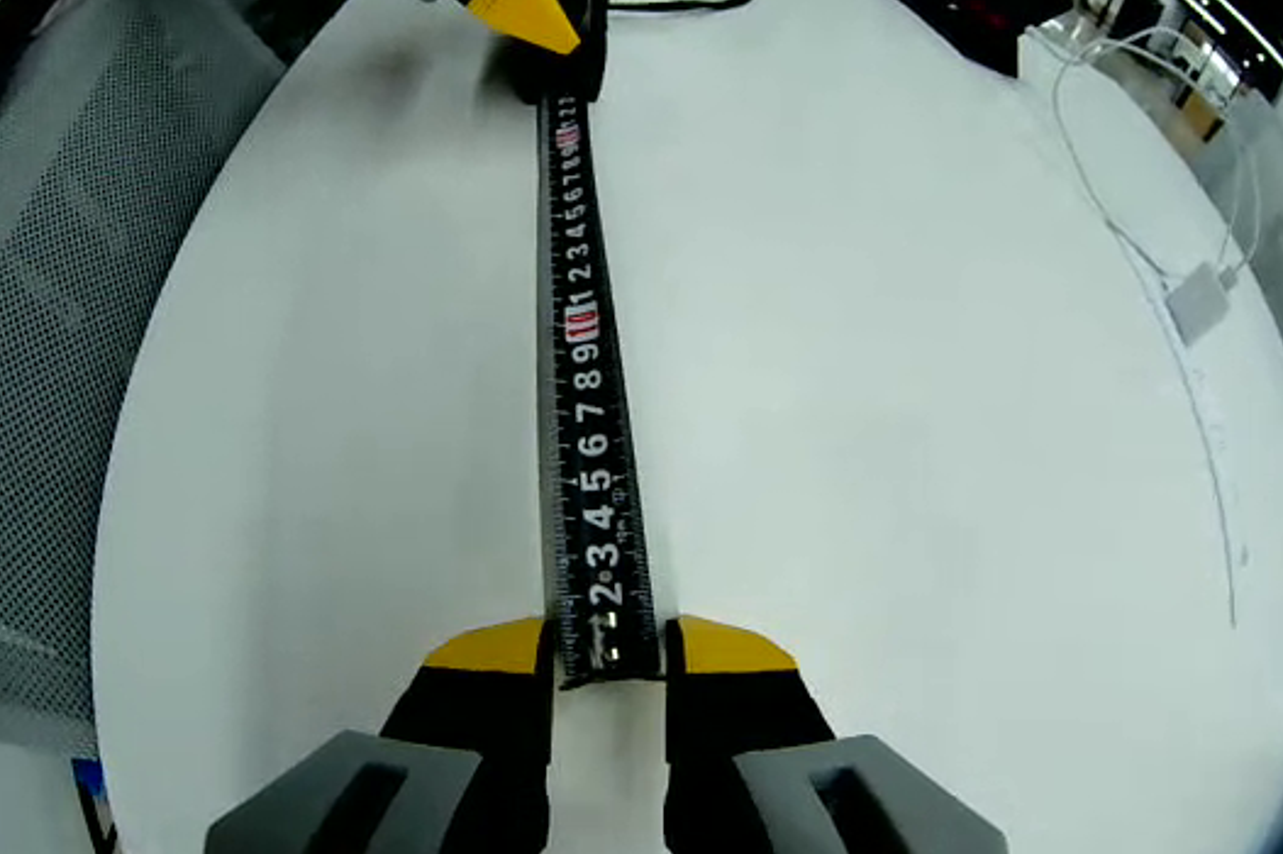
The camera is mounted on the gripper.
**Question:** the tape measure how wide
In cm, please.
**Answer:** 2.5 centimetres.

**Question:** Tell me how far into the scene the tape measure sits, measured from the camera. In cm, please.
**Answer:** 11.7 centimetres.

